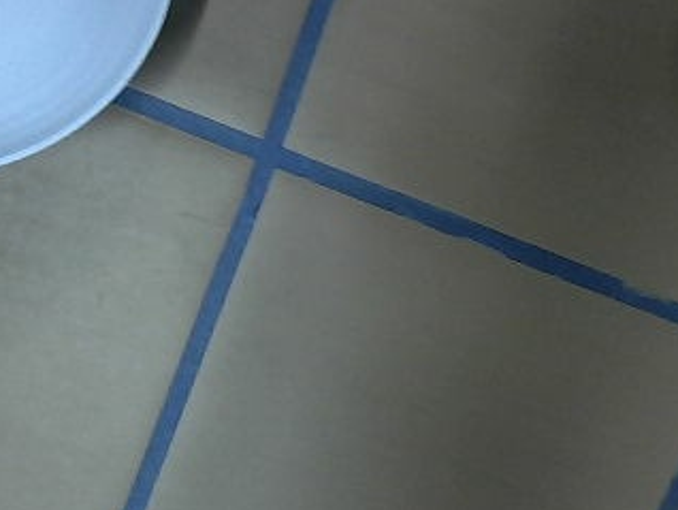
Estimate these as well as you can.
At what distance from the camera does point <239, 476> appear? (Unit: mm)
482
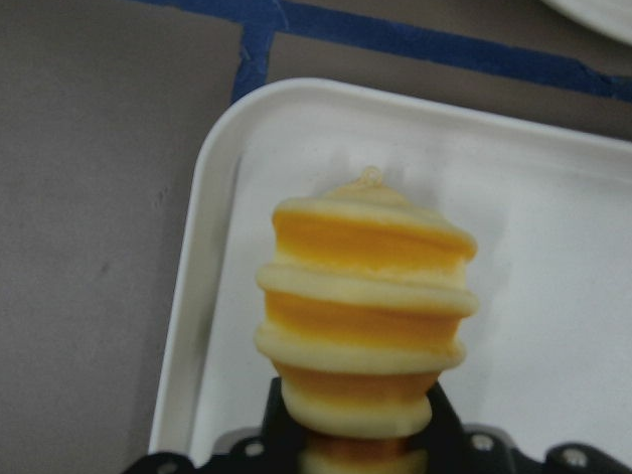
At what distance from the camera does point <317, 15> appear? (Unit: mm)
148
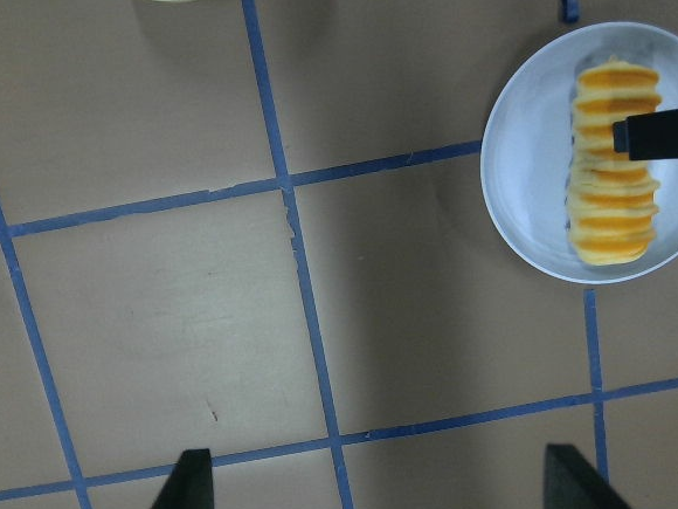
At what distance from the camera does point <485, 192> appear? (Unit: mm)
427
